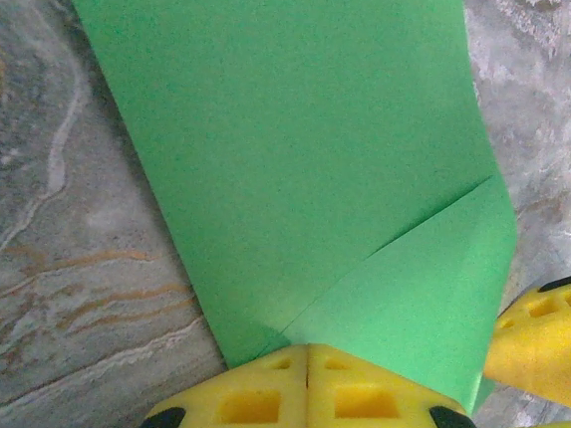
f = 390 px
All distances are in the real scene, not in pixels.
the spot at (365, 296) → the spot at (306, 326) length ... 0.7 inches
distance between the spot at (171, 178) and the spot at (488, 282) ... 4.4 inches
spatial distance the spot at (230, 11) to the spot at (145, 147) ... 1.1 inches
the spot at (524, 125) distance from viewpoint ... 5.4 inches
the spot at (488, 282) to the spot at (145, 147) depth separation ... 2.5 inches
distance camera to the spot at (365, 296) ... 3.9 inches
